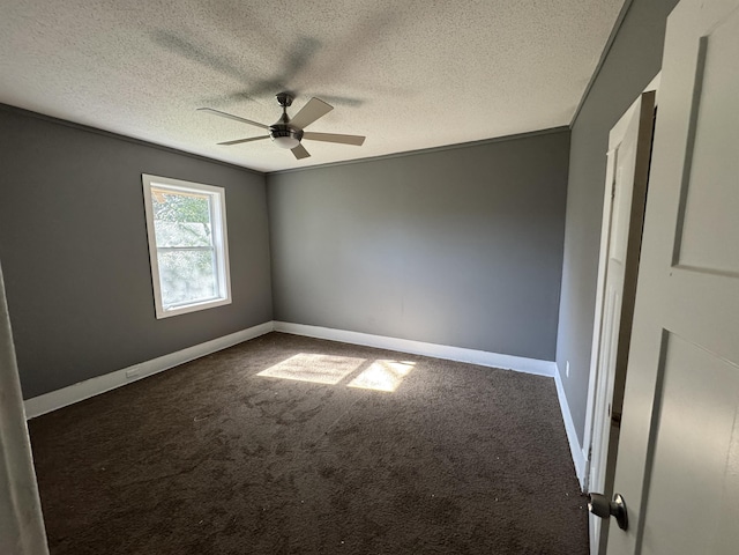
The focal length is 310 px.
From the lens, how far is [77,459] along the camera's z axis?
2.03 m

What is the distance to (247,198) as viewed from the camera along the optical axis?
4293 mm

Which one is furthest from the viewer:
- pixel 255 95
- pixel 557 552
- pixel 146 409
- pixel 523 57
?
pixel 146 409

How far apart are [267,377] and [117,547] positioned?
5.85 feet

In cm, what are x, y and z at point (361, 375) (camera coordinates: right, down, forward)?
(-8, 104, 328)

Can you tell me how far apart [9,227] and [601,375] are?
4.00 meters

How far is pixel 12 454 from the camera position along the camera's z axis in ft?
1.46

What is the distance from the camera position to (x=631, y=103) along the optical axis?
1300mm

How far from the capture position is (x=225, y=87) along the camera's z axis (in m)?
2.06

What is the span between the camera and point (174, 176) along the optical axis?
134 inches

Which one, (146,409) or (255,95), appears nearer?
(255,95)

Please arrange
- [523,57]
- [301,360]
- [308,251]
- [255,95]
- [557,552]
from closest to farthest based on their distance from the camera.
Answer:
[557,552] < [523,57] < [255,95] < [301,360] < [308,251]

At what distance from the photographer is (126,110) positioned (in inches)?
93.9

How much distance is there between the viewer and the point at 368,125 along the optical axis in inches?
108

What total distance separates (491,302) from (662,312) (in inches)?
114

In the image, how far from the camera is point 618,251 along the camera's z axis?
45.9 inches

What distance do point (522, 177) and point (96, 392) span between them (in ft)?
15.0

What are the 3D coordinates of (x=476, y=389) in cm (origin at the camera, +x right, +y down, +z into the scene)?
(102, 107, 294)

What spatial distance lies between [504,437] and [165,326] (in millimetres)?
3507

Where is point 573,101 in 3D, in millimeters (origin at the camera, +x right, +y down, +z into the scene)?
(1533, -1325, 2311)

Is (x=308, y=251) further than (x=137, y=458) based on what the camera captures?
Yes

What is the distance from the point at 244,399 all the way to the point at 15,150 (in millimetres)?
2654

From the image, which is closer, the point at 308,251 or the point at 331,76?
the point at 331,76
